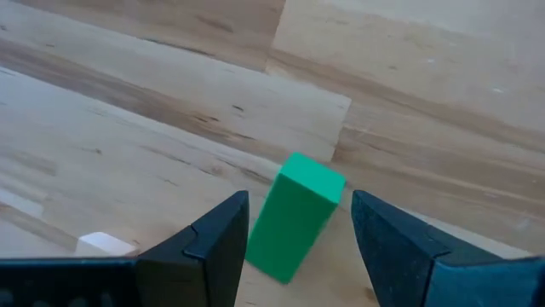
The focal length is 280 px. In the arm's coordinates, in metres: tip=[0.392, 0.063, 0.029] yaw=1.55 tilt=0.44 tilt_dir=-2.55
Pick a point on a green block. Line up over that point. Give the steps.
Green block: pixel (296, 216)
Spot straight below the gripper: (310, 195)
Error right in the image ~ -0.008 m
Error up in the image ~ -0.010 m
Image right, in the arm's axes = (cos(yaw), sin(yaw)) = (cos(1.55), sin(1.55)) = (0.021, 1.000)
Image up, in the arm's axes = (-sin(yaw), cos(yaw)) = (-1.000, 0.021)
Move = error right * image right + error up * image up = -0.008 * (0.021, 1.000) + (-0.010) * (-1.000, 0.021) = (0.010, -0.008) m
New position = tip + move = (0.392, 0.063) + (0.010, -0.008) = (0.402, 0.055) m
Length of the move = sqrt(0.010**2 + (-0.008)**2) = 0.013 m
Already lined up (within 0.02 m)? 0.013 < 0.02, so yes
